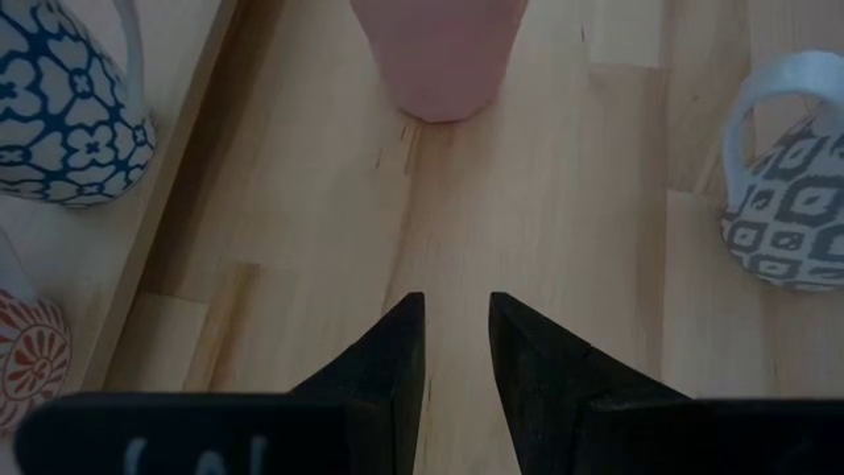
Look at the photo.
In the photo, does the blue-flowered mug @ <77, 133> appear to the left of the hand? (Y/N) Y
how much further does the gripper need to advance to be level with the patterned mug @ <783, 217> approximately 6.8 cm
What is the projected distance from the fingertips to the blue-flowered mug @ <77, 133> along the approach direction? approximately 7.1 cm
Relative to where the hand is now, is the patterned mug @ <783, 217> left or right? right
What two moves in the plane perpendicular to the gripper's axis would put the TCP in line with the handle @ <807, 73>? 11.9 cm to the right, 6.0 cm up
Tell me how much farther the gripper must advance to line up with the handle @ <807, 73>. approximately 5.8 cm
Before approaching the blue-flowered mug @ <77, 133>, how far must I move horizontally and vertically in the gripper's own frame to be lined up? 14.5 cm to the left, 3.9 cm up
